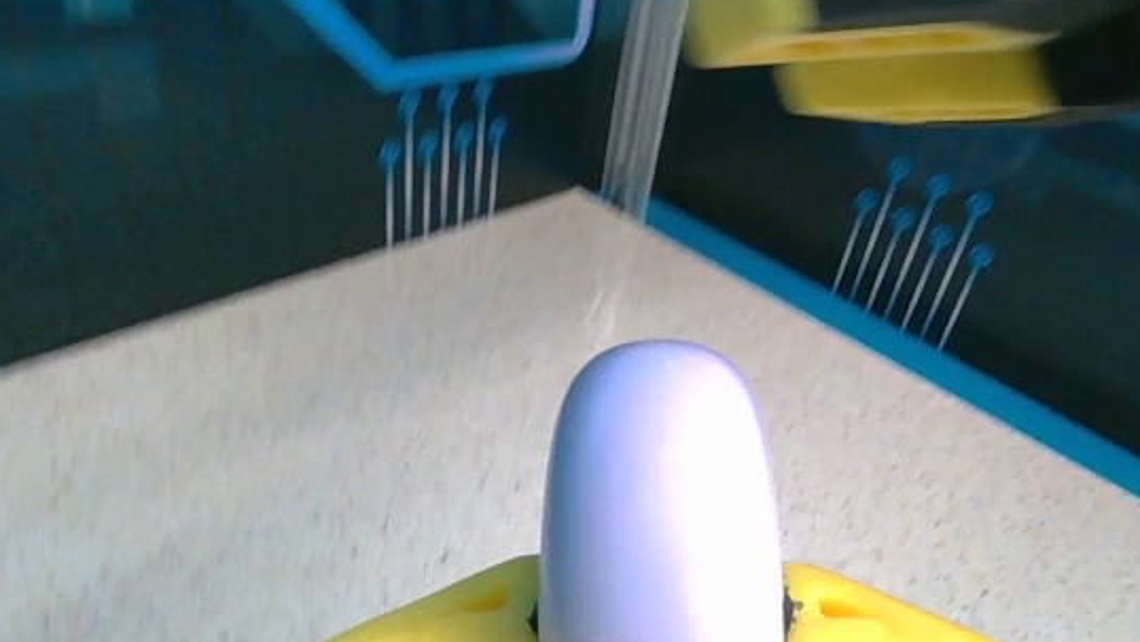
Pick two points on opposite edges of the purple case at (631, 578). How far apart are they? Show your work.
Physical size ≈ 1.9 cm
Endpoints: (541, 578), (782, 578)
Size in the image = 782 - 541 = 241 px
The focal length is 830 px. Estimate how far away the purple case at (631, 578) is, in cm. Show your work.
Depth = focal length * physical size / size in the image = 830 * 1.9 / 241 = 6.5 cm
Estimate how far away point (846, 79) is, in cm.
21.0
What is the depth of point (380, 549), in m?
0.438
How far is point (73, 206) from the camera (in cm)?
49.0
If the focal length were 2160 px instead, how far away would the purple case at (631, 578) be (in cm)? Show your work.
Depth = focal length * physical size / size in the image = 2160 * 1.9 / 241 = 17.0 cm
